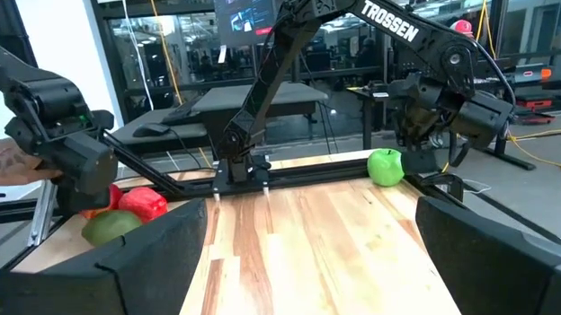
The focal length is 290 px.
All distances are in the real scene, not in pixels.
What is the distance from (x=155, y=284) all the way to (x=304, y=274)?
0.351 meters

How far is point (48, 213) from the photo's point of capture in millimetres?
558

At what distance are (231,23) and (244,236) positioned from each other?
0.965 metres

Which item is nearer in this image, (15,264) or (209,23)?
(15,264)

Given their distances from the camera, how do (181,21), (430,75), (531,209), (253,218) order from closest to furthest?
1. (430,75)
2. (253,218)
3. (531,209)
4. (181,21)

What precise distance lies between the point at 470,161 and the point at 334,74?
1757 mm

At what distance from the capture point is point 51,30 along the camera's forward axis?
276.8cm

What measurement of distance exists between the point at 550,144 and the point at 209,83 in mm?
3815

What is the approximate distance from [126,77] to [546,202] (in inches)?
160.59

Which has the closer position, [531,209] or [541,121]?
[531,209]

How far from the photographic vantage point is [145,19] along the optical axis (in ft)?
10.371

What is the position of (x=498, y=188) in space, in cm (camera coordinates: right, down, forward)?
(173.4, 24.4, 223.6)

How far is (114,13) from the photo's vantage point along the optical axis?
310.7cm

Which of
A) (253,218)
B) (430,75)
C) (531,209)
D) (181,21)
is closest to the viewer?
(430,75)

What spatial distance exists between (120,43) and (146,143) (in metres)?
2.918

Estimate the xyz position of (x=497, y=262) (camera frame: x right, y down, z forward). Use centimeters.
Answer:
(5.3, 2.6, 6.9)

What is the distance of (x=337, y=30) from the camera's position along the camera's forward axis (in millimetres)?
3368

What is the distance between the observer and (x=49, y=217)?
561mm

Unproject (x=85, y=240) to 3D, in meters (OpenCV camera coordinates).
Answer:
(-0.345, 0.148, 0.522)

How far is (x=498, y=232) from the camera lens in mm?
72

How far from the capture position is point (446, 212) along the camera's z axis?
0.088 metres

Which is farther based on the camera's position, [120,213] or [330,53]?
[330,53]

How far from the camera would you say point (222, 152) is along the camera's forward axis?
63.7cm
